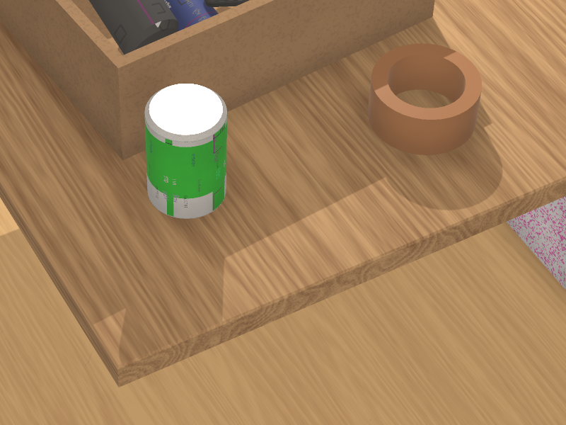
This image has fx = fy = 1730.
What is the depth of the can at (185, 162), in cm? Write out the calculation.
Actual span ≈ 12.6 cm
Edges: (185, 83), (185, 218)
Span in the image = 218 - 83 = 135 px
Depth = focal length * actual span / span in the image = 1730 * 12.6 / 135 = 161.5 cm
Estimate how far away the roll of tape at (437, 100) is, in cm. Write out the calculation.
Actual span ≈ 10.5 cm
Edges: (370, 92), (478, 106)
Span in the image = sqrt((478 - 370)^2 + (106 - 92)^2) = 109 px
Depth = focal length * actual span / span in the image = 1730 * 10.5 / 109 = 166.7 cm
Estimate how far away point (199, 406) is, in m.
2.237
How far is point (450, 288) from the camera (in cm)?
238.6
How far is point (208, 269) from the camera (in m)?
1.566
